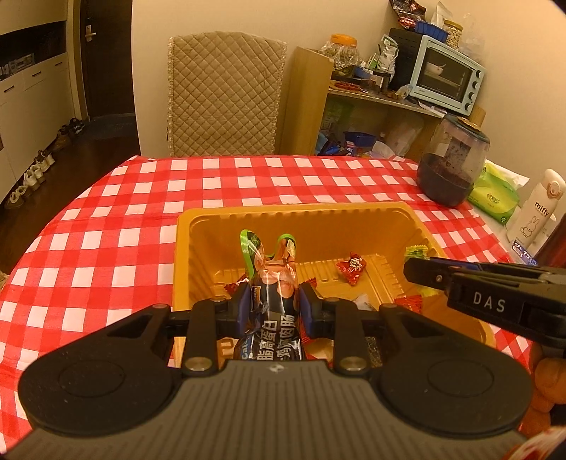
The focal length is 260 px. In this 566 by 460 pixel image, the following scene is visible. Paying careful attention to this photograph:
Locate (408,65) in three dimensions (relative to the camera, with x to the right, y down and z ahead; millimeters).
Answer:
(571, -682, 885)

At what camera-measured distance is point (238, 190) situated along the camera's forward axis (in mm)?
393

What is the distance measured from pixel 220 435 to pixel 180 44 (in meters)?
1.007

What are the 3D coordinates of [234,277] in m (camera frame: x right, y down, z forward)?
(-0.045, 0.058, 0.280)

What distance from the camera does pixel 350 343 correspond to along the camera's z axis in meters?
0.069

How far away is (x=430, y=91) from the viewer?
92.3cm

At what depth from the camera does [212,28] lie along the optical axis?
2.878 ft

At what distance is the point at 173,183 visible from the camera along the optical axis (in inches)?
15.23

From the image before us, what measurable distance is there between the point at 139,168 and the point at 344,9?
3.778 ft

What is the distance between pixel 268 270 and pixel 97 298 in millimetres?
208

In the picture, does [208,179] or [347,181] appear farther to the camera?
[347,181]

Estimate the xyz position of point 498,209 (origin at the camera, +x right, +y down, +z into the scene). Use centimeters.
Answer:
(50.7, -3.3, 44.4)

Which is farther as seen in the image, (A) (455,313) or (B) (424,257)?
(A) (455,313)

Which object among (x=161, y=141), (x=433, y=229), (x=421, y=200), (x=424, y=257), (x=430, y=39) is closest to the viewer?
(x=424, y=257)

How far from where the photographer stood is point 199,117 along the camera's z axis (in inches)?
36.11

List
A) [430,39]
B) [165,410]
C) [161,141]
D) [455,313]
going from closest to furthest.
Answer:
[165,410] → [455,313] → [430,39] → [161,141]

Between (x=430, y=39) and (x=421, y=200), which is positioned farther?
(x=430, y=39)

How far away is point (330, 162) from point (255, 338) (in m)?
0.426

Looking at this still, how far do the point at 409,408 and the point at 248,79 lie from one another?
1.024 m

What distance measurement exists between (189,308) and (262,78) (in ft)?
3.059

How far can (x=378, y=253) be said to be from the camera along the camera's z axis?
32.9 cm

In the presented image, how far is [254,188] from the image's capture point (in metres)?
0.402

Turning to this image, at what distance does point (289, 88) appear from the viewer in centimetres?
112.3
